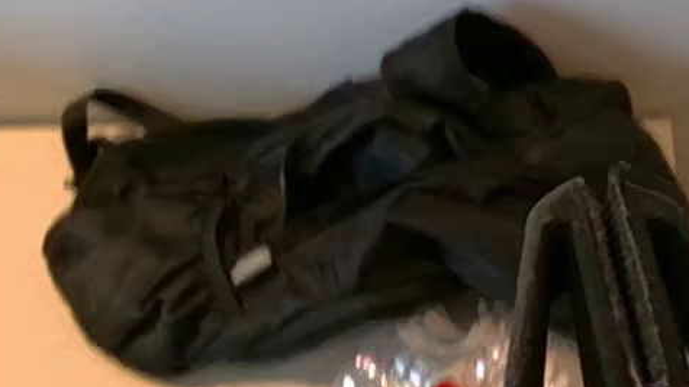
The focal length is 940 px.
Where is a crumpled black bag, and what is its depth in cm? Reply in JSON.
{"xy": [324, 199], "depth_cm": 69.1}
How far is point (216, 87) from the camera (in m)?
0.78
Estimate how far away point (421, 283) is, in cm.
60.5
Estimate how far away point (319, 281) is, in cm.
61.7
